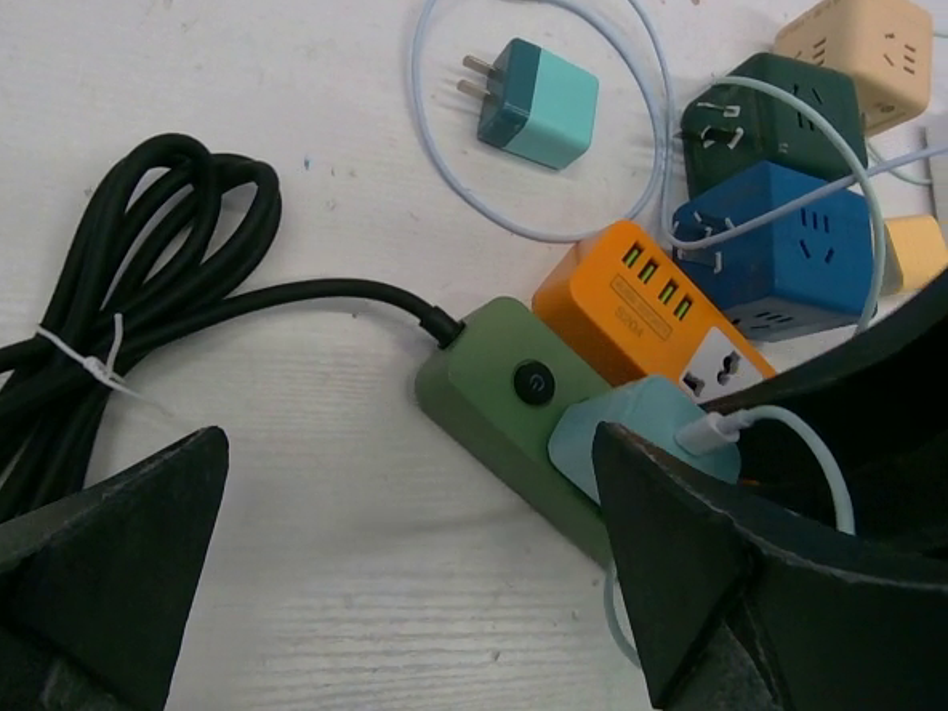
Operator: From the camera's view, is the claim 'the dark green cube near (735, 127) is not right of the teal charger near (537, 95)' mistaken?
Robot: yes
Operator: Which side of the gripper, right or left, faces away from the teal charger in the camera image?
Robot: left
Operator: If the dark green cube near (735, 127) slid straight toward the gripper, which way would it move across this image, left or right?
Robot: left
